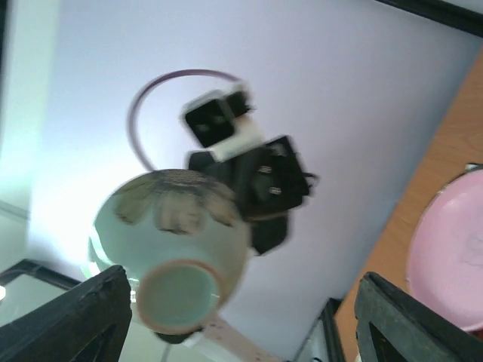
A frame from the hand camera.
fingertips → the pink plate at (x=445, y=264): 42.3 cm
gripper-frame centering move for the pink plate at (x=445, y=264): 27.6 cm right / 21.7 cm down
